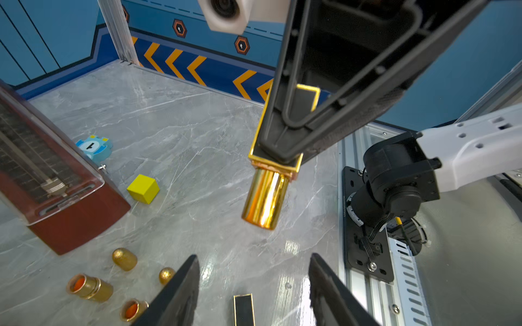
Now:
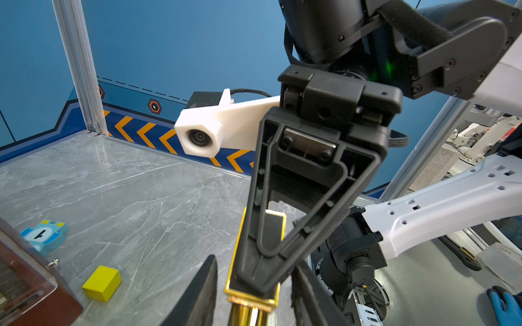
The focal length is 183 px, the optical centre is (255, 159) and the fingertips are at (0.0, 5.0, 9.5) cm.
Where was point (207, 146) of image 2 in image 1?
[233, 17]
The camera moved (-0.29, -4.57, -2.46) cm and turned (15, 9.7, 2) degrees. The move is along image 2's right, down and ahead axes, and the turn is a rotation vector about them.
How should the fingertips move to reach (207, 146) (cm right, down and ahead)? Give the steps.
Same point in image 1: (233, 17)
Lens distortion: small, but non-square pixels can throw off triangulation
Depth by eye ≈ 15.7 cm
Right of the camera = (x - centre x) · depth / focal length = (207 - 255) · 15.7 / 183 = -4.1 cm
Down from the camera = (y - centre y) · depth / focal length = (146 - 159) · 15.7 / 183 = -1.1 cm
From the fingertips = (right, down, depth) - fingertips = (-4.1, -1.1, 15.7) - (0.0, 5.0, 9.5) = (-4.1, -6.1, 6.2) cm
Between the fingers? no
